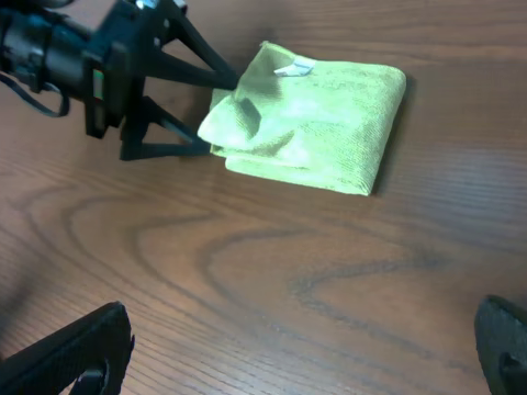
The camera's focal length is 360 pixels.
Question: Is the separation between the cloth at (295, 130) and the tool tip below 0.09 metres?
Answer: No.

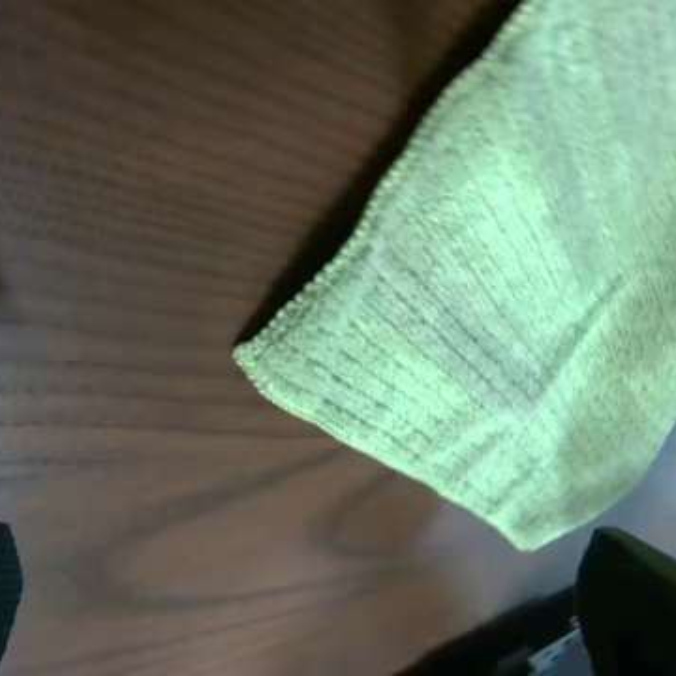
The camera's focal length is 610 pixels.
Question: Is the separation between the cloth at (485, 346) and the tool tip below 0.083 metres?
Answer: No.

